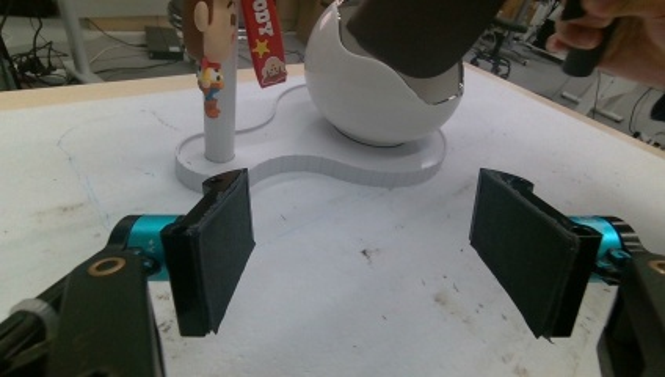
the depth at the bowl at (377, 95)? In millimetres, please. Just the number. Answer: 240
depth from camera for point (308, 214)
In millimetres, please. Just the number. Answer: 231
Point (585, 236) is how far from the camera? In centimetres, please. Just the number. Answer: 6.9
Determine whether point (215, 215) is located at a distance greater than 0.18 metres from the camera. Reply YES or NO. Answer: NO
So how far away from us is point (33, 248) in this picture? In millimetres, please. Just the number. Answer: 170
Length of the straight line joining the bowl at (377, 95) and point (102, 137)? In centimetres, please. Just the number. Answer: 20.3
